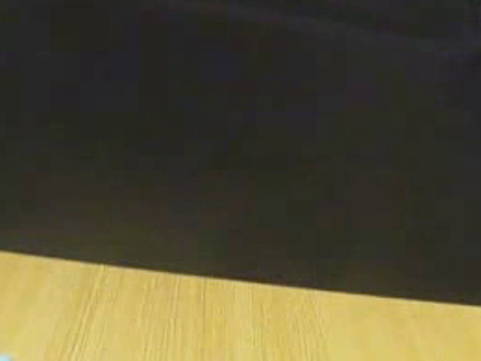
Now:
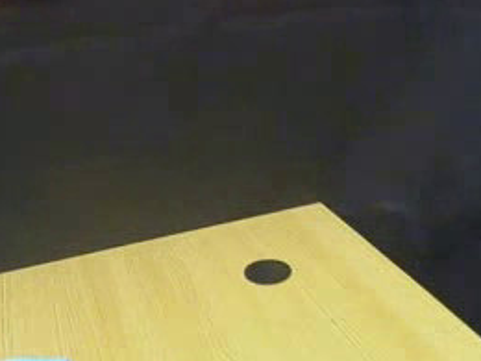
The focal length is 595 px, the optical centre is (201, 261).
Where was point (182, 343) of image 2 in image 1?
out of view
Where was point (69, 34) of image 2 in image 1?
[300, 4]
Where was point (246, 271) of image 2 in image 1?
out of view
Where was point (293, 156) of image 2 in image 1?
out of view
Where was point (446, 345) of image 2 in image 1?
out of view
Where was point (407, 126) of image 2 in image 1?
out of view
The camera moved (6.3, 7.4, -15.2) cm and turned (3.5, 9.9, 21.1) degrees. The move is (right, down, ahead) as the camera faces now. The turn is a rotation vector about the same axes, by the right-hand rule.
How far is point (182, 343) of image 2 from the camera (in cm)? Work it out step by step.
Same point in image 1: out of view, so can't triangulate
Estimated depth: about 53.9 cm
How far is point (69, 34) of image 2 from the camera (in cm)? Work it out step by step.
Same point in image 1: (300, 4)
Lens distortion: too large to triangulate
Estimated depth: about 54.5 cm
